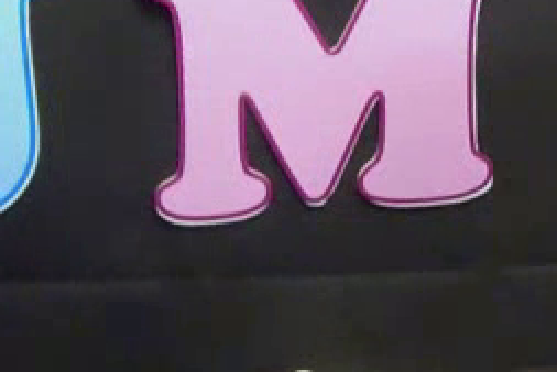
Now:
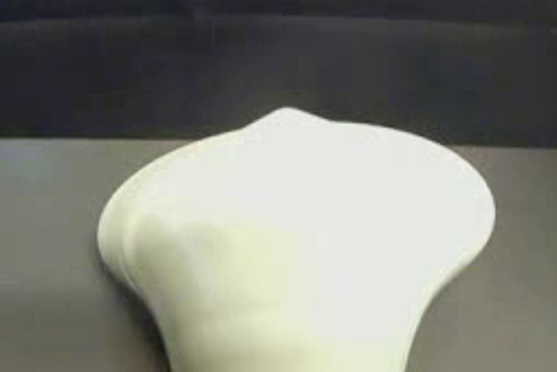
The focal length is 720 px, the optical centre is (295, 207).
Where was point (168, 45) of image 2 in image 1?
[180, 301]
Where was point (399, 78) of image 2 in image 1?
[372, 324]
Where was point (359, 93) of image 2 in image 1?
[339, 340]
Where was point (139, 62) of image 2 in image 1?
[156, 316]
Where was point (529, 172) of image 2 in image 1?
out of view
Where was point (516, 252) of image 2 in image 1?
out of view
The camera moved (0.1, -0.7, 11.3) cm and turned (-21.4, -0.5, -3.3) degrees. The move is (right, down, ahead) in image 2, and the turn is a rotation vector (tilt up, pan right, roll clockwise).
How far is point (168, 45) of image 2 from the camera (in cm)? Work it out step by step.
In image 1: (180, 301)
Lens distortion: too large to triangulate
Depth by eye ≈ 63.5 cm
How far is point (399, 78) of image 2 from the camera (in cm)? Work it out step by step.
In image 1: (372, 324)
Lens distortion: too large to triangulate
Depth by eye ≈ 67.8 cm
